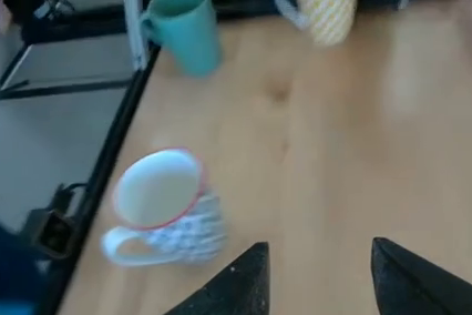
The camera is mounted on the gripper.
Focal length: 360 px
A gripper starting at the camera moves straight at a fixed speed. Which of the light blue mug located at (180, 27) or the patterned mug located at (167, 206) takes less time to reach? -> The patterned mug
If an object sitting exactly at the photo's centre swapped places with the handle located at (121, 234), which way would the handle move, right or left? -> Right
